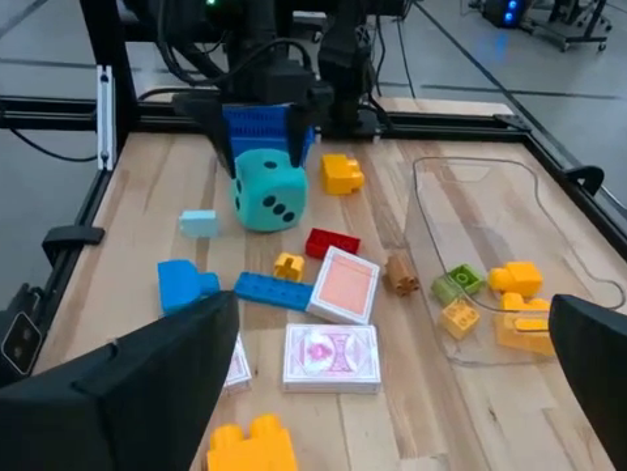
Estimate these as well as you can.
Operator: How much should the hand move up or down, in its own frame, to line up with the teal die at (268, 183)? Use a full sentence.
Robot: The up/down offset of the teal die at (268, 183) from the tool axis, in the gripper's frame, is 2.6 inches down.
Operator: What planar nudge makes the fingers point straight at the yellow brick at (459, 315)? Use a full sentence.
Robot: Depth aside, aligning with the yellow brick at (459, 315) needs a move of 3.6 inches to the right and 6.6 inches down.
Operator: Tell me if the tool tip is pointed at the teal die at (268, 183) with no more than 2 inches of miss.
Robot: no
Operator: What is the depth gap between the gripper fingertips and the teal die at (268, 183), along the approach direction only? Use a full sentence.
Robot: The axial distance from the jaws to the teal die at (268, 183) is 16.0 inches.
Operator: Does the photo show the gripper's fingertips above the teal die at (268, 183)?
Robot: No.
